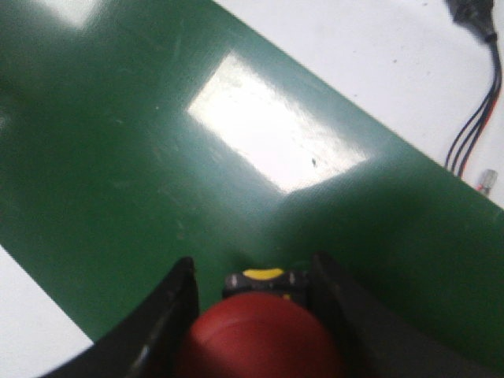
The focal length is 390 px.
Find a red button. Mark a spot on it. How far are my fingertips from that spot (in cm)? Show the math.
Where the fingertips would meet: pixel (259, 286), depth: about 11.7 cm
Red button: pixel (260, 339), depth: about 8.4 cm
Forward = object depth - fingertip depth = 8.4 - 11.7 = -3.3 cm
Right of the fingertips: about -0.1 cm
Down from the fingertips: about 0.3 cm
Distance = sqrt(forward^2 + right^2 + down^2) = sqrt((-3.3)^2 + (-0.1)^2 + 0.3^2) = 3.3 cm
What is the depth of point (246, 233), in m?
0.161
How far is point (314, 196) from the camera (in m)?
0.156
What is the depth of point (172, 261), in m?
0.166
